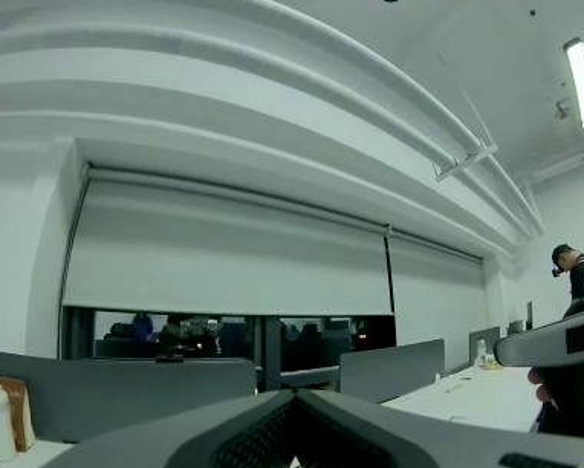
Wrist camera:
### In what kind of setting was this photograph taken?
It was taken in an indoor workspace resembling an office, with white desks and grey partitions.

### If you measured from the camera, how much farther would the surface at (483, 136) be than the surface at (126, 323)?
I'd say 59.2 inches.

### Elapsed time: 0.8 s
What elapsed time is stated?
The stated elapsed time is 0.8 s.

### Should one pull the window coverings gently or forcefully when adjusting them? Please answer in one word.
Gently

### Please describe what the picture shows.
The picture shows a wide-angle view of a white room with pale roller blinds partly covering dark windows, pipes running overhead, desks with grey dividers, and a person in a dark cap at the right edge.

### Give an estimate of the distance between the surface at (483, 136) and the roller blind seen at (228, 251).
They're about 125.2 inches apart.

